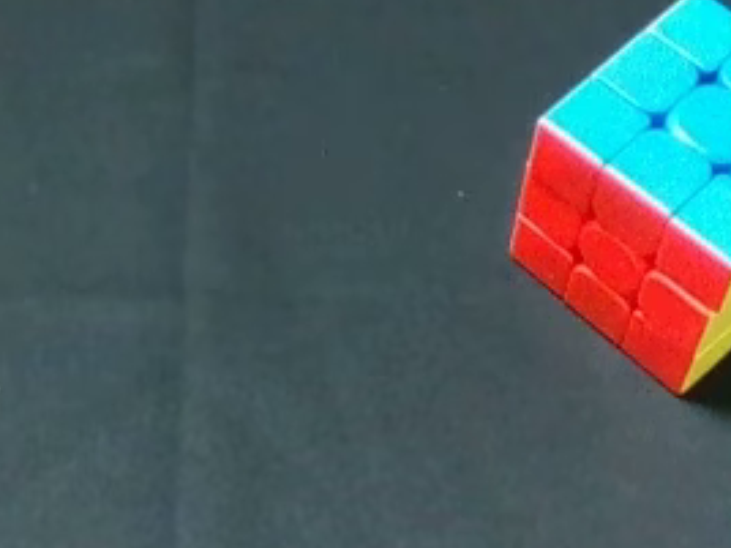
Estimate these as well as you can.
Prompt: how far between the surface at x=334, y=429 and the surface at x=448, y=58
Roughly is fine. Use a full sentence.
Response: The surface at x=448, y=58 lies at a distance from the surface at x=334, y=429 of about 122 mm.

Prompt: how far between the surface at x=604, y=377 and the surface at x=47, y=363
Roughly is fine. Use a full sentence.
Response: The surface at x=47, y=363 lies at a distance from the surface at x=604, y=377 of about 142 mm.

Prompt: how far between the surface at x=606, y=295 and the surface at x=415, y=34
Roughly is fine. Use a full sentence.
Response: The surface at x=415, y=34 lies at a distance from the surface at x=606, y=295 of about 112 mm.

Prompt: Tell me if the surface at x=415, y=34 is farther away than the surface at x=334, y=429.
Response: Yep

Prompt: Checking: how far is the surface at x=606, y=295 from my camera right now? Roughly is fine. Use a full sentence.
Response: Seen from the camera, the surface at x=606, y=295 lies at a depth of 407 mm.

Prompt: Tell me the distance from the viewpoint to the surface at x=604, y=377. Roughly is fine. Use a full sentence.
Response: Along the camera's viewing axis, the surface at x=604, y=377 is 420 mm out.

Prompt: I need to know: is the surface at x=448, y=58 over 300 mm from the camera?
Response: Yep

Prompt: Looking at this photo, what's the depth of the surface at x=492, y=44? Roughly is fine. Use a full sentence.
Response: In this image, the depth of the surface at x=492, y=44 is roughly 476 mm.

